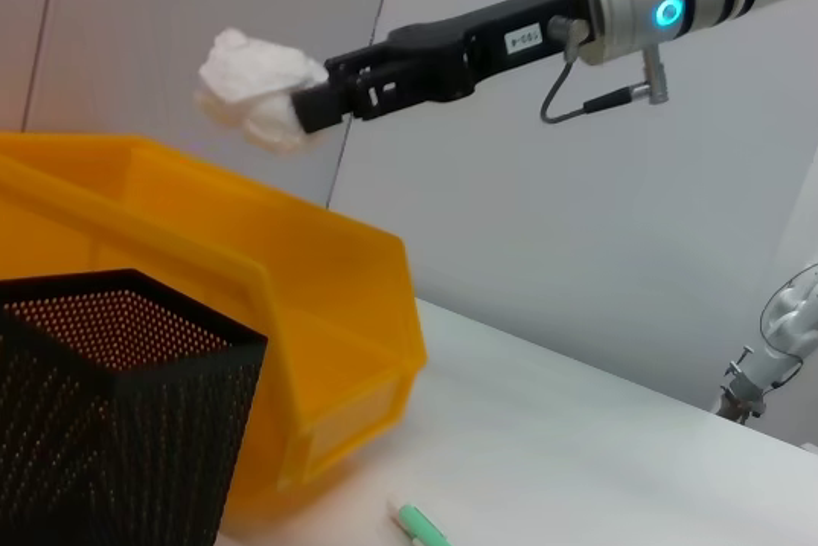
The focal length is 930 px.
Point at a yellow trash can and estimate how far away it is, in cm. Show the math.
Location: (290, 285)
Edge pixels: (72, 134), (366, 441)
Apparent size = √((366 − 72)² + (441 − 134)²) = 425 px
Real size ≈ 23.5 cm
Distance from the camera = focal length × real size / apparent size = 930 × 23.5 / 425 = 51.4 cm
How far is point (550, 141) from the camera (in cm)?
84.6
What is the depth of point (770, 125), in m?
0.80
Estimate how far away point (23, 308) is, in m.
0.33
